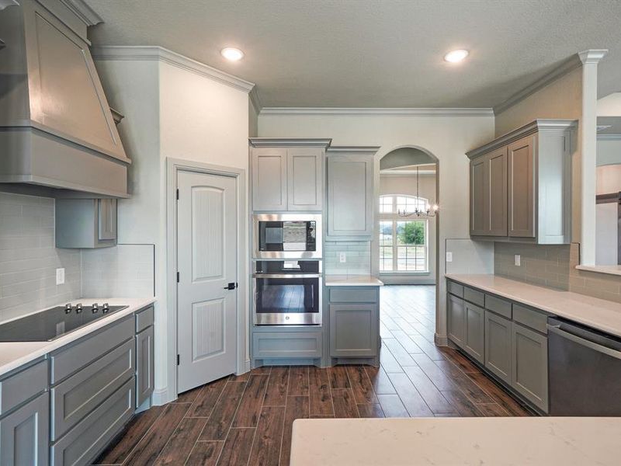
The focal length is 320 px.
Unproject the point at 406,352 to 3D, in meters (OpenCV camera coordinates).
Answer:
(1.14, 1.41, 3.79)

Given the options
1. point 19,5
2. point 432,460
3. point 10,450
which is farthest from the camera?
point 19,5

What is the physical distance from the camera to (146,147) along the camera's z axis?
106 inches

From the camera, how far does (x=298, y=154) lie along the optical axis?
3393 millimetres

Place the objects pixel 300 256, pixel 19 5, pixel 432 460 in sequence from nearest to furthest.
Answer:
pixel 432 460 < pixel 19 5 < pixel 300 256

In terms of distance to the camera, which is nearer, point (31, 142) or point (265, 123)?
point (31, 142)

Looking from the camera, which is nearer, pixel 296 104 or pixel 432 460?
pixel 432 460

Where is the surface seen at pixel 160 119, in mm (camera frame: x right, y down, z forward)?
(-1263, -956, 2693)

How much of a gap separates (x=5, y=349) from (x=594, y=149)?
4316mm

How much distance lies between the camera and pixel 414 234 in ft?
29.3

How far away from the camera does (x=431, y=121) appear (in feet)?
13.2

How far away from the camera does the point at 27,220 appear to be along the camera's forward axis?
2141 millimetres

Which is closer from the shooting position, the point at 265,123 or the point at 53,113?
the point at 53,113

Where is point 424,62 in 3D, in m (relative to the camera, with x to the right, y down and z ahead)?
(1.03, -1.55, 2.91)

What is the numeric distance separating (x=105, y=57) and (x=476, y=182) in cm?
395

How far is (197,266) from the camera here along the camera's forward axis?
2.90 m

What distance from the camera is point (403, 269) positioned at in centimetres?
882

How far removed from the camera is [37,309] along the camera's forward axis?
7.25 feet

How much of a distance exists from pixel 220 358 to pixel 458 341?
2600mm

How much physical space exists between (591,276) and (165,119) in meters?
3.81

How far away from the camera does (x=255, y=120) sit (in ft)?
12.7

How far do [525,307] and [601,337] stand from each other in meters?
0.64

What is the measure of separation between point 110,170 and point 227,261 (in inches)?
49.9
